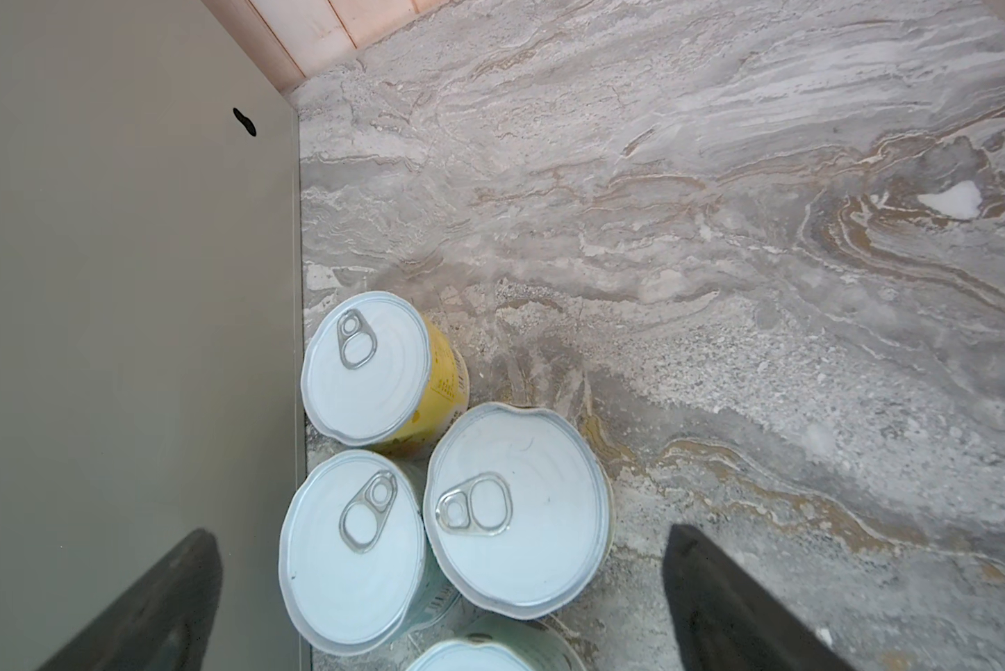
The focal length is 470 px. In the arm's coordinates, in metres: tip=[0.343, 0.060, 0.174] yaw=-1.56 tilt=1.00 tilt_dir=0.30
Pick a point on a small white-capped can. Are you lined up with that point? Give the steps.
Small white-capped can: at (517, 506)
Spot straight below the gripper: (540, 548)
Offset right in the picture ≈ -0.008 m
Offset up in the picture ≈ 0.014 m
Picture right, in the arm's axes = (cos(yaw), sin(yaw)) = (cos(-1.56), sin(-1.56)) = (0.011, -1.000)
Picture up, in the arm's axes = (-sin(yaw), cos(yaw)) = (1.000, 0.011)
Move = offset right × picture right + offset up × picture up = -0.008 × (0.011, -1.000) + 0.014 × (1.000, 0.011) = (0.014, 0.008) m
Goal = tip + move = (0.343, 0.060) + (0.014, 0.008) = (0.357, 0.068) m
Distance to move = √(0.014² + 0.008²) = 0.016 m
Lined up (within 0.02 m)? 0.016 < 0.02, so yes
